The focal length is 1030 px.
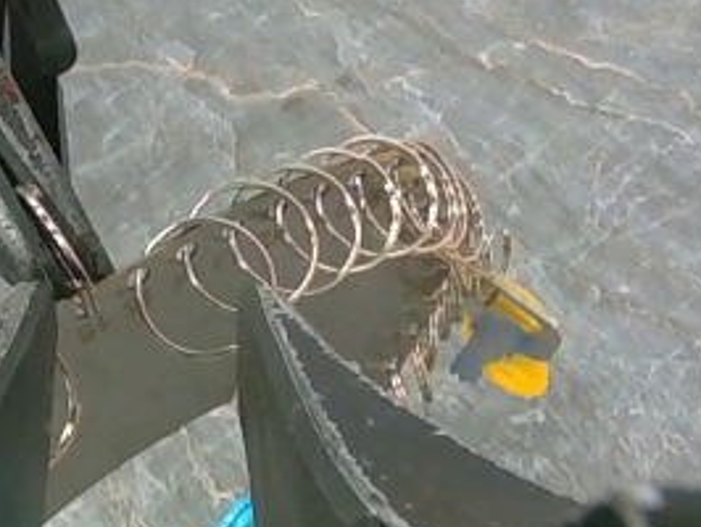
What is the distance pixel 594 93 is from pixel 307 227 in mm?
284

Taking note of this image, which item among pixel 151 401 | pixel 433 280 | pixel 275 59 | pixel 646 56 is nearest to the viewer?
pixel 151 401

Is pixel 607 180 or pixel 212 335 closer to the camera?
pixel 212 335

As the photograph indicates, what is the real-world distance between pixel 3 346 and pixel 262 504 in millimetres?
35

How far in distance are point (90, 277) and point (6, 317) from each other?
0.032 meters

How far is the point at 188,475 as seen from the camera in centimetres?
35.5

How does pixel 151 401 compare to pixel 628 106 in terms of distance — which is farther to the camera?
pixel 628 106

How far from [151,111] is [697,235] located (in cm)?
23.8

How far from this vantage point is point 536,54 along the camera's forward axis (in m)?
0.453

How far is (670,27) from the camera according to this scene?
44.8cm

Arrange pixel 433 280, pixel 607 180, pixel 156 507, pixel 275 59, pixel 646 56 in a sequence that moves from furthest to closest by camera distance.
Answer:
1. pixel 275 59
2. pixel 646 56
3. pixel 607 180
4. pixel 156 507
5. pixel 433 280

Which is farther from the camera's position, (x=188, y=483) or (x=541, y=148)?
(x=541, y=148)

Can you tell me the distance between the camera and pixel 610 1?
465 millimetres

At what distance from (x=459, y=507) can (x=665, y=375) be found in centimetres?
28.8

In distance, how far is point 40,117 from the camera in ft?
0.676

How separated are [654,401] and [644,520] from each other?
0.321 meters

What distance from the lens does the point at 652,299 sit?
37.0 cm

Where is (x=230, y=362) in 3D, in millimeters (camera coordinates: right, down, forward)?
(-20, 16, 170)

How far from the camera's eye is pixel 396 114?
0.444 metres

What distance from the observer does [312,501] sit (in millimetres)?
86

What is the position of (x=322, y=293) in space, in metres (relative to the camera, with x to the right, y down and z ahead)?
(-0.005, 0.005, 0.177)

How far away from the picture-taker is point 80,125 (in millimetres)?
479

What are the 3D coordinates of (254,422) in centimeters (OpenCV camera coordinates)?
(-1.2, 2.0, 13.1)
